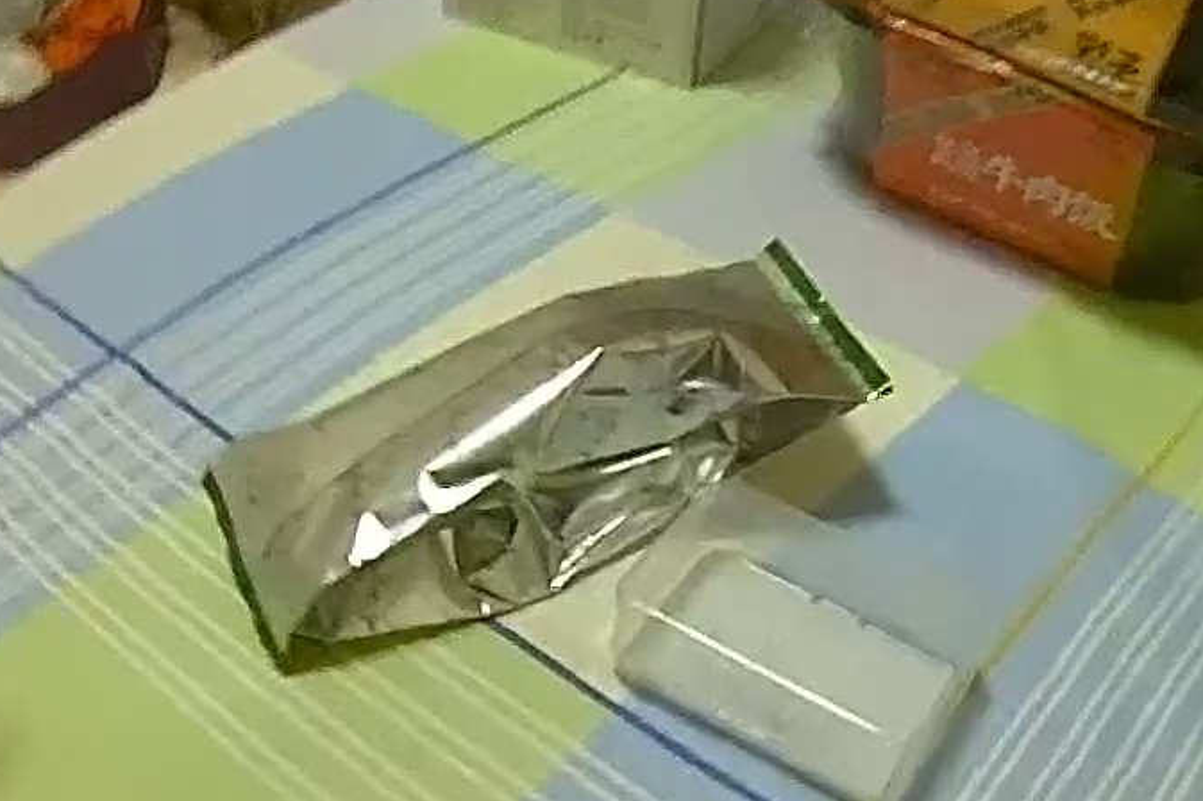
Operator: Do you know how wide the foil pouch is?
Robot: 7 centimetres
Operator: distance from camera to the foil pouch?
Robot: 34 centimetres
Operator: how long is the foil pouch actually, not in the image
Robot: 19 centimetres
